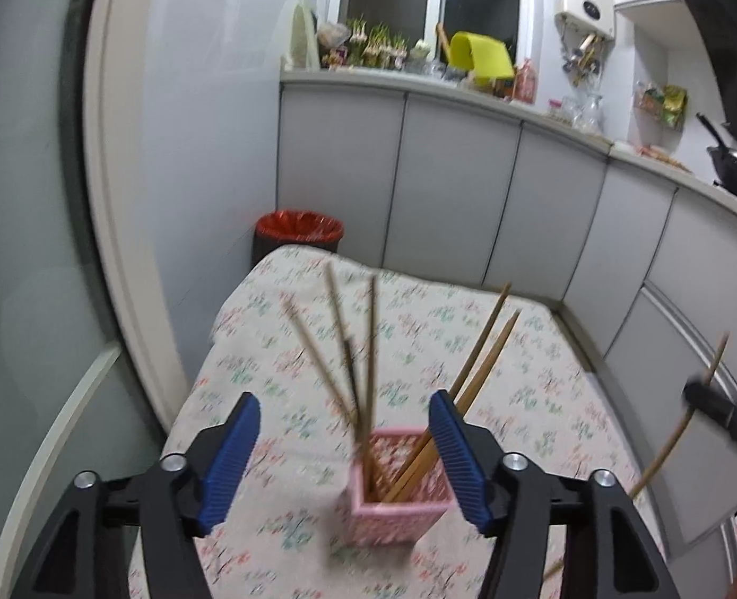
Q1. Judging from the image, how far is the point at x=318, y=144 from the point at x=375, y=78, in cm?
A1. ~29.2cm

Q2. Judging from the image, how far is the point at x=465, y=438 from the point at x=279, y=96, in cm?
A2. ~110.1cm

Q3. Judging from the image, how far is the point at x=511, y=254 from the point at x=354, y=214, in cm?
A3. ~60.4cm

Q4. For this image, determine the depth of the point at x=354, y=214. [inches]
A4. Roughly 43.2in from the viewpoint.

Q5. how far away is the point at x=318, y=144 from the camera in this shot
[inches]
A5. It's 38.4in away.

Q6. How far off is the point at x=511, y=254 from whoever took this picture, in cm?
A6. Depth: 115.1cm.

